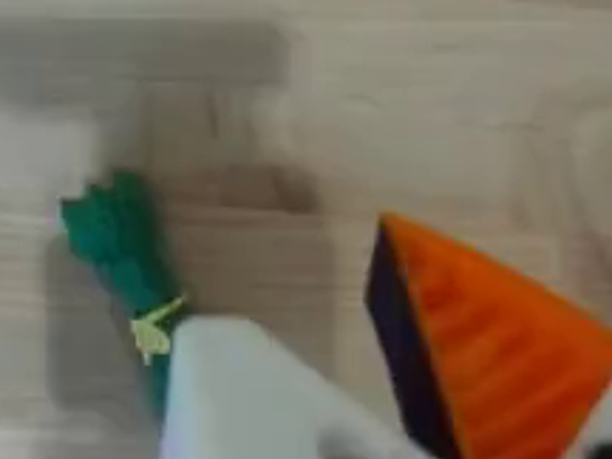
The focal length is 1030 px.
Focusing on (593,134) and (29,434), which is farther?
(593,134)

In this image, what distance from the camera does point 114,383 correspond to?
1.303 ft

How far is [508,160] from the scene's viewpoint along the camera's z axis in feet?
1.421

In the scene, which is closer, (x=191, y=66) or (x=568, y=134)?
(x=191, y=66)

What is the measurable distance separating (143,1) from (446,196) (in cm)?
14.3

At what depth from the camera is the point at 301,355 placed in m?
0.417

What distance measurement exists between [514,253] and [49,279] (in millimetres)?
187

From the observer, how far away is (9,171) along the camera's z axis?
1.246 ft

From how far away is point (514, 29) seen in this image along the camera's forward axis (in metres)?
0.430

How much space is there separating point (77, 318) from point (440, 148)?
15.9cm

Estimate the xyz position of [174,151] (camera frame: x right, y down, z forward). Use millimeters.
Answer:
(-51, -30, 397)

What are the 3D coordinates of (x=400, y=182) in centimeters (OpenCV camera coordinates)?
(3.6, -1.9, 42.2)

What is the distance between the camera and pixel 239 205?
405mm

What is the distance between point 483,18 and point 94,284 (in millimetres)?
186

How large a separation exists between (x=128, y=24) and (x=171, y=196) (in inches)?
2.69

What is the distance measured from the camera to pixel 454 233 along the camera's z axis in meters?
0.431

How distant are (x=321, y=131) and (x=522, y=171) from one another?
84mm

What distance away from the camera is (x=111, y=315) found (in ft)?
1.295

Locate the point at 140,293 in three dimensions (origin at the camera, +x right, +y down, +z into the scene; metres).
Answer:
(-0.061, 0.024, 0.375)

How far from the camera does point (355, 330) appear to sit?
0.421 metres
